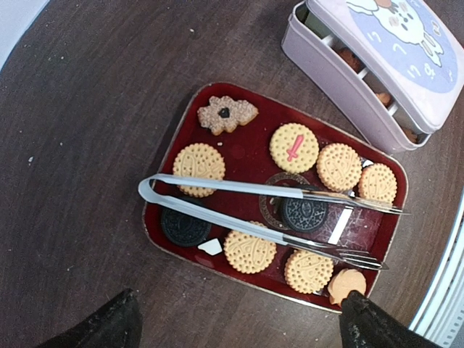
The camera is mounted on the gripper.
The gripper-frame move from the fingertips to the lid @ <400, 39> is 15.9 centimeters right, 14.2 centimeters up and 15.9 centimeters forward.
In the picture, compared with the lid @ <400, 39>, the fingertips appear lower.
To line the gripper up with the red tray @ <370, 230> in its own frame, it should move 13.7 centimeters right and 5.5 centimeters down.
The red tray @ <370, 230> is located 19.4 centimeters from the end effector's fingertips.
